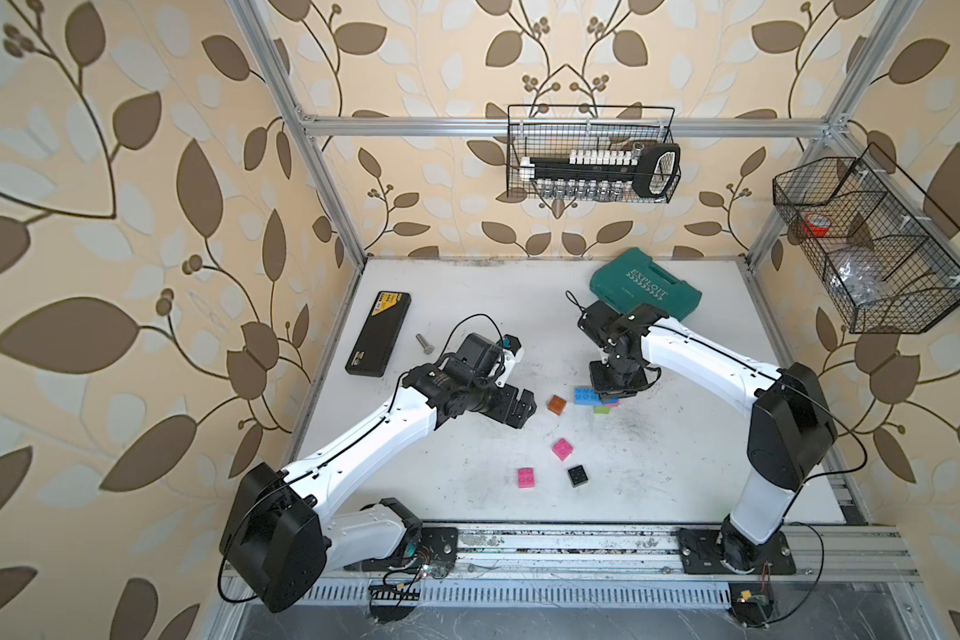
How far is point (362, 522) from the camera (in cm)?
57.1
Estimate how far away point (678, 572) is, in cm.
74.0
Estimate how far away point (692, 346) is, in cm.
56.5
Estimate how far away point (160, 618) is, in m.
0.61
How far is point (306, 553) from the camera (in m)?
0.41
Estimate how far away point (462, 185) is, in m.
1.05
